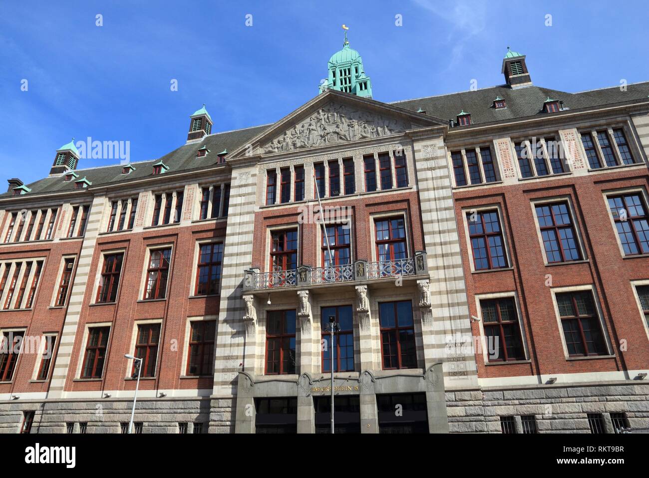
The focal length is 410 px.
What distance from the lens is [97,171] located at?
134ft

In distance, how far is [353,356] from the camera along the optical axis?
74.3ft

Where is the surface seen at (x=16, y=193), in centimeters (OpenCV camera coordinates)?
(-2774, -407, 3659)

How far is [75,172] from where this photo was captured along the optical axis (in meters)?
41.6

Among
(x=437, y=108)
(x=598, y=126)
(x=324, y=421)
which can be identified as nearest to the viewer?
(x=324, y=421)

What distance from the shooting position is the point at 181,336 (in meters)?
26.4

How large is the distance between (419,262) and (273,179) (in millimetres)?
12399

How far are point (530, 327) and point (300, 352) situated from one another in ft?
41.1

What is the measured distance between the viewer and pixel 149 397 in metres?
25.2

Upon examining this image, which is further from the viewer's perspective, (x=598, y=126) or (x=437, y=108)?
(x=437, y=108)

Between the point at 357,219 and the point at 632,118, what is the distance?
17.7 metres

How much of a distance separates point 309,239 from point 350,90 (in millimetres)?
36483

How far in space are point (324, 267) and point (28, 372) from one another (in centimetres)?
2230

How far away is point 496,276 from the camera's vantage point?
23.2 m

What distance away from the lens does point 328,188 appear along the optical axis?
27.2 m

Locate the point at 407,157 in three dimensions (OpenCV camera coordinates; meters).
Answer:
(5.41, -5.31, 26.47)

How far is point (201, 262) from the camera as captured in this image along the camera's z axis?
94.0ft

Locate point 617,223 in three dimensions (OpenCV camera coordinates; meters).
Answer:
(16.65, -0.86, 23.08)

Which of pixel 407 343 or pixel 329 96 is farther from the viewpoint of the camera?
pixel 329 96

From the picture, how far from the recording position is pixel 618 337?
800 inches

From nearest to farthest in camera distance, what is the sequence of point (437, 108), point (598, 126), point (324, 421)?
1. point (324, 421)
2. point (598, 126)
3. point (437, 108)

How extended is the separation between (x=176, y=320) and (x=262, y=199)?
987cm

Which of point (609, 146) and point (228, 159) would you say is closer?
point (609, 146)
